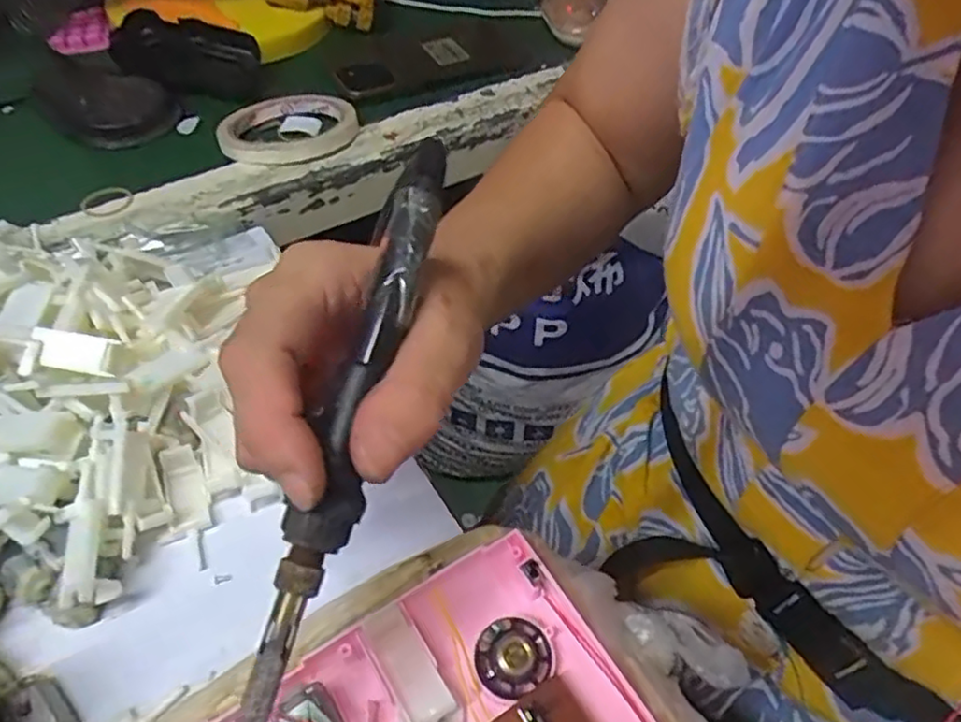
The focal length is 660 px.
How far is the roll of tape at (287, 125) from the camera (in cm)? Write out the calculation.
Edges: (216, 141), (358, 120)
Real span: about 10.6 cm
Span in pixels = sqrt((358 - 216)^2 + (141 - 120)^2) = 144 px
Distance = focal length * real span / span in pixels = 660 * 10.6 / 144 = 48.6 cm
